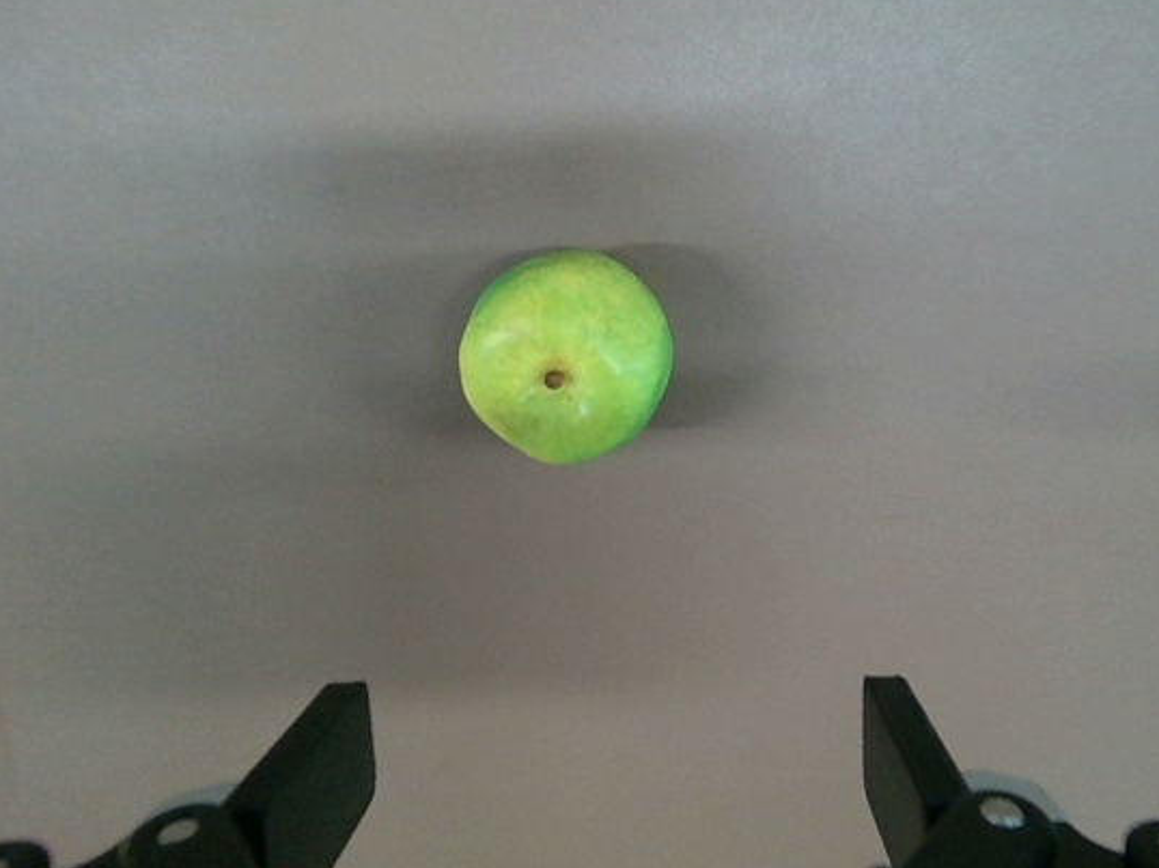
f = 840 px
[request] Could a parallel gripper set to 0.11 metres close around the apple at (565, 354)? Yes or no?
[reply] yes
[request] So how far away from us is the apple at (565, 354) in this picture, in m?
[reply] about 0.301 metres
